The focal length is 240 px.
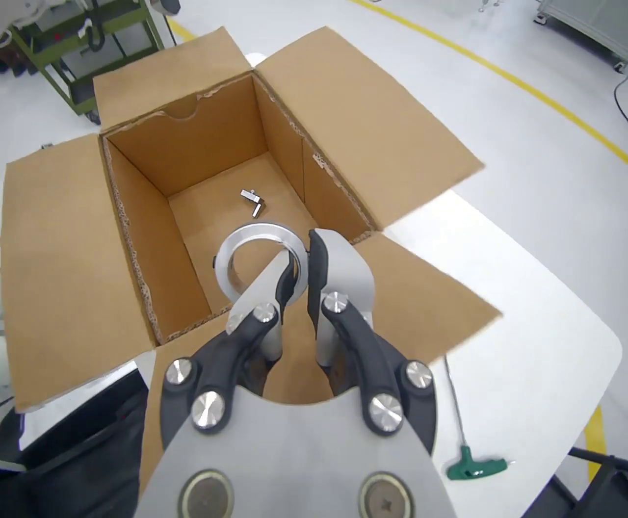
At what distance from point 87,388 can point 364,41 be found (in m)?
2.511

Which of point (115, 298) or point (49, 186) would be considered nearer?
point (115, 298)

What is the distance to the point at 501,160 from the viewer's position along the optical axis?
1.241m

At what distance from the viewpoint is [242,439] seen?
53mm

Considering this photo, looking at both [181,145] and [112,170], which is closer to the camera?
[112,170]

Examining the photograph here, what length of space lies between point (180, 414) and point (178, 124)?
39.6 centimetres

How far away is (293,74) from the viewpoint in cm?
30.4

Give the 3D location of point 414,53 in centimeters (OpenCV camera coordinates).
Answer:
(84.5, -149.5, 165.1)

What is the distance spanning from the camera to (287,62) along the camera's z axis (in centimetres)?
31.4

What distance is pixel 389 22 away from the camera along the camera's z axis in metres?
1.838

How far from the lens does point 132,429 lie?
566mm

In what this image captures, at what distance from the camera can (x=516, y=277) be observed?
36.1 centimetres

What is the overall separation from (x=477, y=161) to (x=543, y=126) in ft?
6.318

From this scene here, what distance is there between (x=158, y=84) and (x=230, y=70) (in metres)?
0.107

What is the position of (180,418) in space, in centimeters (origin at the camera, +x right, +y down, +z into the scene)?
(-3.3, 4.5, 6.0)

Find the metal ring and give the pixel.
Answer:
[256,231]

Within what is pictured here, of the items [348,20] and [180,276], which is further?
[348,20]

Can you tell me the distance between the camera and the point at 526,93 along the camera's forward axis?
146.6 centimetres
